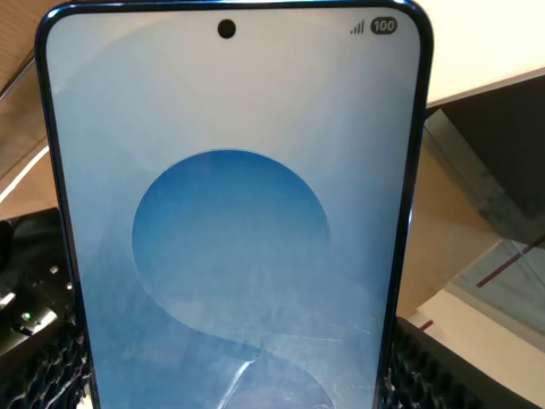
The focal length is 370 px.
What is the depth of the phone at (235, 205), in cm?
7.8
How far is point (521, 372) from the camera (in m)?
2.026
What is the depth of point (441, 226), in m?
0.900
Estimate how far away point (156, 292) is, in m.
0.084
